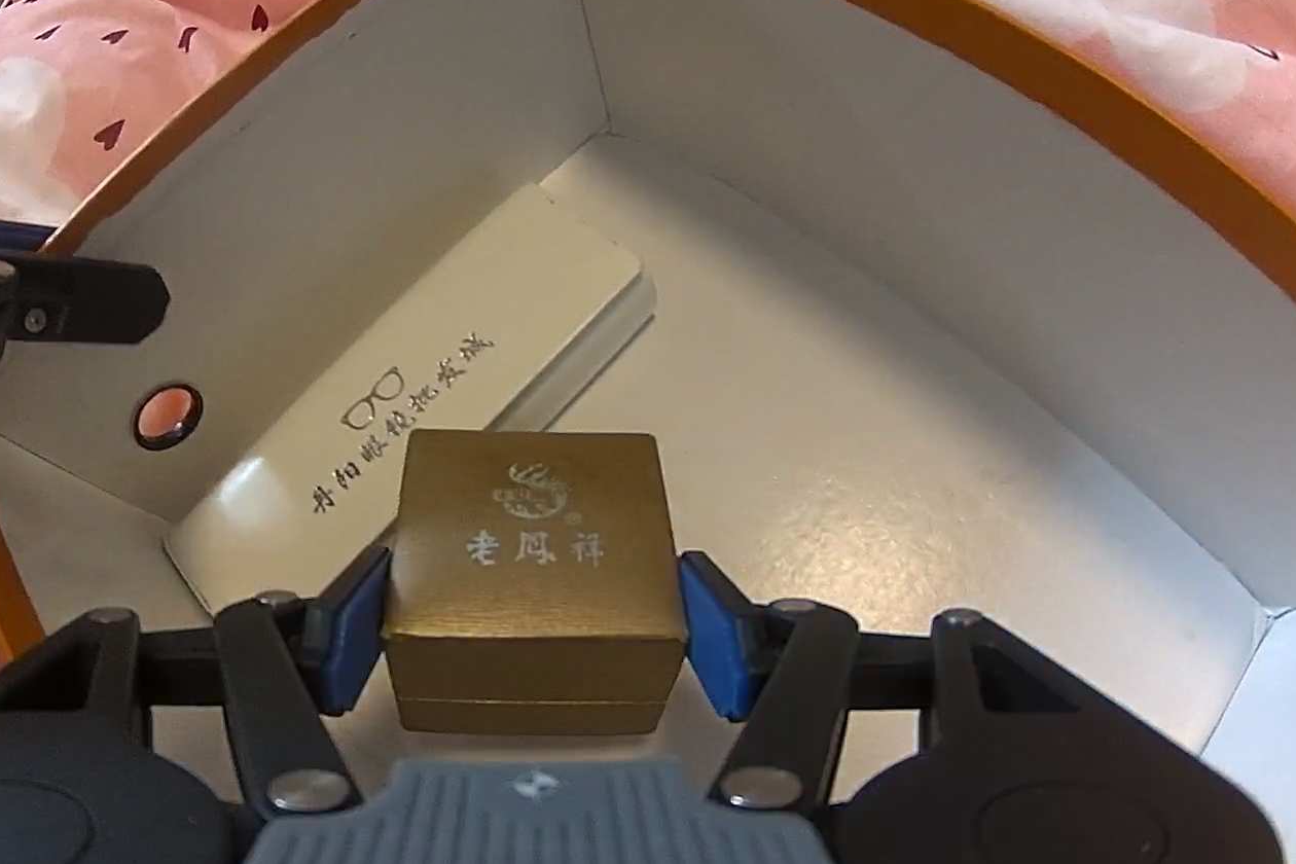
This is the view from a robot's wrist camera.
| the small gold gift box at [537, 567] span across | 5.1 centimeters |
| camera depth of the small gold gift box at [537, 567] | 13.5 centimeters |
